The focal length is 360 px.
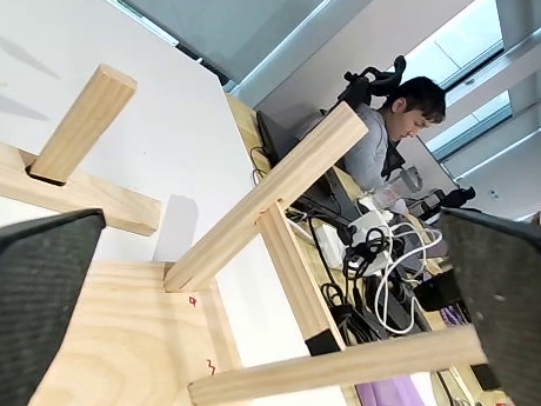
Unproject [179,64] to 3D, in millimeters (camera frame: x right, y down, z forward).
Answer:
(-167, -255, 651)

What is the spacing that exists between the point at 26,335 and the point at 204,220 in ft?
1.254

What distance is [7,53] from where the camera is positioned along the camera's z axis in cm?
35.8

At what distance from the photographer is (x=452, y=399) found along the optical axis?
0.759m

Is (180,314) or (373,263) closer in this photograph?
(180,314)

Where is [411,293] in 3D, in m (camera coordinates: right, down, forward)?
(0.346, 0.223, 0.883)

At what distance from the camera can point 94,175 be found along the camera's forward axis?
1.163ft

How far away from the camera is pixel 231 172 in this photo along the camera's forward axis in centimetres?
56.7

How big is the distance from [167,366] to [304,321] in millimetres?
109

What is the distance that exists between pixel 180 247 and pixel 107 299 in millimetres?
131

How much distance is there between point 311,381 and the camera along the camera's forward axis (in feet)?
0.775

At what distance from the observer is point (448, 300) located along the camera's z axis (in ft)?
3.302

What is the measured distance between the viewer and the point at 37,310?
0.224ft

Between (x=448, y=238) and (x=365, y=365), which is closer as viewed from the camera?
(x=448, y=238)

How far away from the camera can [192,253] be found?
0.315m

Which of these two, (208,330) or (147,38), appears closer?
(208,330)

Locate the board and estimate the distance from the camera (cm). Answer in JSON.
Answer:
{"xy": [131, 364], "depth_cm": 24.9}

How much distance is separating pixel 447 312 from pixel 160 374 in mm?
1113
